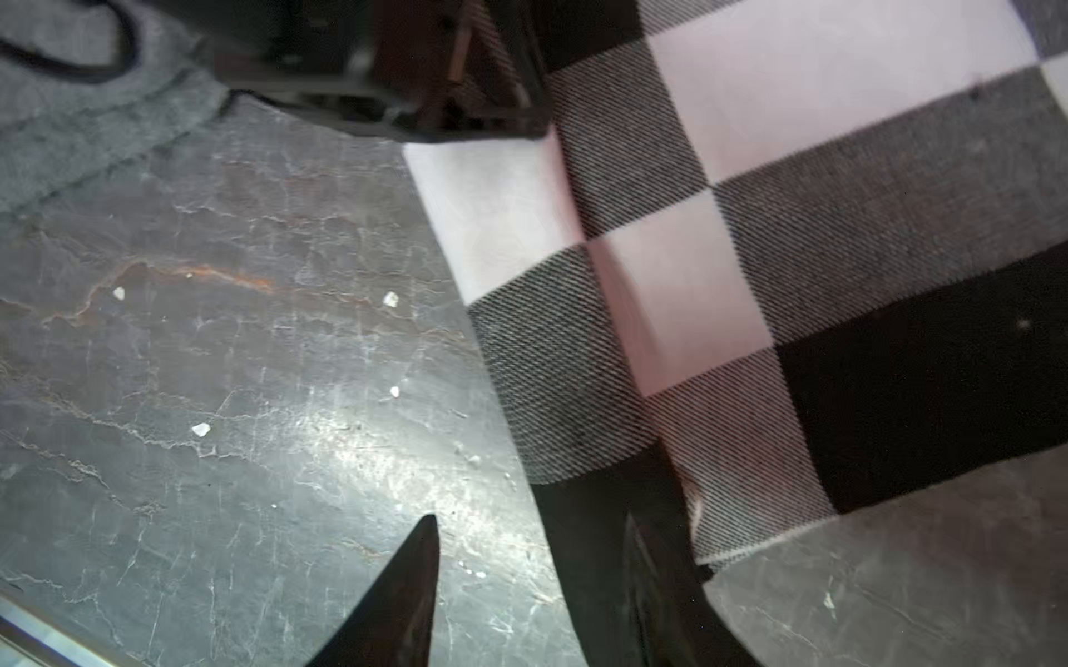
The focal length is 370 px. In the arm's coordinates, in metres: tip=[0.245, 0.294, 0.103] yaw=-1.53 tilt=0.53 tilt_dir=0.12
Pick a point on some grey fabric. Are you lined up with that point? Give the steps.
Grey fabric: at (573, 406)
Going straight down, the gripper lands at: (536, 464)
Error right in the picture ≈ 0.015 m
Error up in the picture ≈ 0.024 m
Picture right, in the arm's axes = (cos(yaw), sin(yaw)) = (cos(-1.53), sin(-1.53)) = (0.041, -0.999)
Picture up, in the arm's axes = (-sin(yaw), cos(yaw)) = (0.999, 0.041)
Move = error right × picture right + error up × picture up = 0.015 × (0.041, -0.999) + 0.024 × (0.999, 0.041) = (0.025, -0.014) m
Goal = tip + move = (0.245, 0.294) + (0.025, -0.014) = (0.270, 0.280) m
Distance to move = √(0.025² + (-0.014)²) = 0.029 m
Lined up (within 0.02 m)? 0.029 ≥ 0.02, so no
